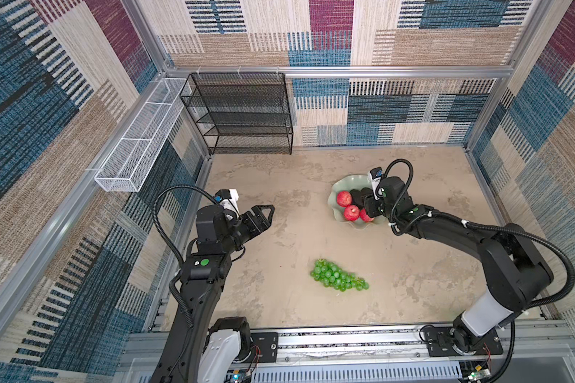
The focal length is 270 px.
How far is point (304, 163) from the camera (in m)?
1.189
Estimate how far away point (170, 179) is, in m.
0.991
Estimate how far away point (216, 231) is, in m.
0.577
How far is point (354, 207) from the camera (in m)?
0.974
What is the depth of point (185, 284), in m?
0.512
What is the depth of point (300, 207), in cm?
104.5
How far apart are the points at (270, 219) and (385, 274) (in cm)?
42.3
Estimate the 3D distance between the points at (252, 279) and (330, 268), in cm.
25.1
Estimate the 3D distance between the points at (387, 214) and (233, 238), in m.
0.410
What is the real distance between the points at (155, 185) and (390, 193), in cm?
75.4
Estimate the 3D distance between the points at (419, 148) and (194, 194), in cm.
98.9
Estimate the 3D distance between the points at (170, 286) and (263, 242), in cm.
45.8
